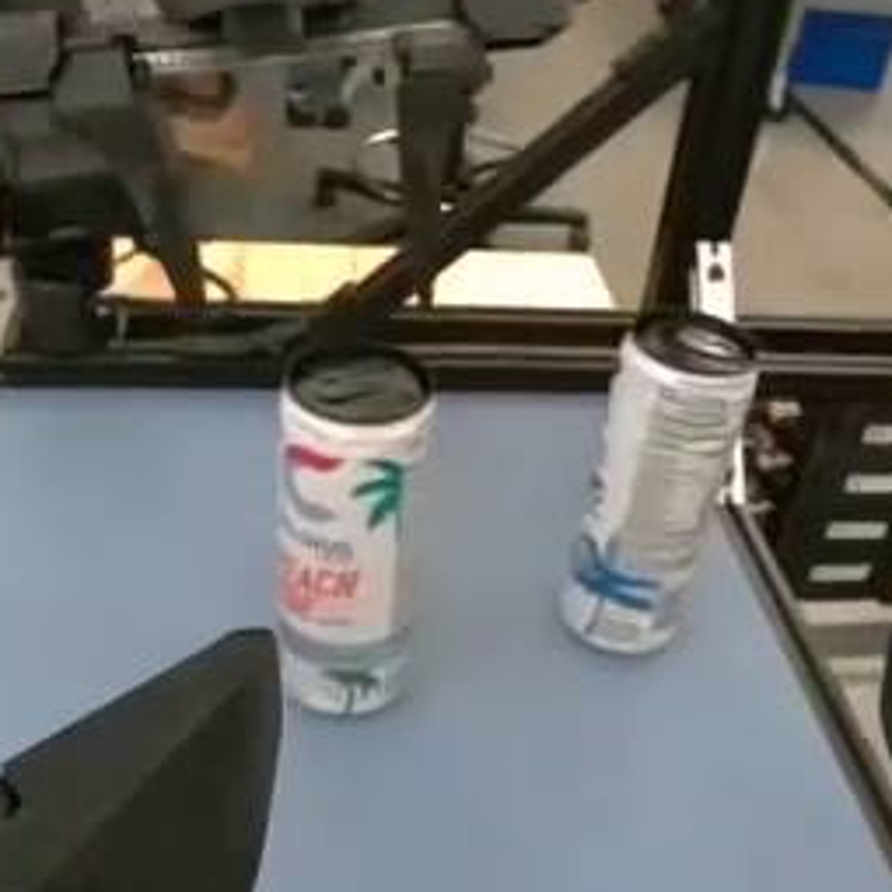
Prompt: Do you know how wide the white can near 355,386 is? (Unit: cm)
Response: 5.1

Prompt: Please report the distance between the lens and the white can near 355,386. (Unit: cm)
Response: 42.1

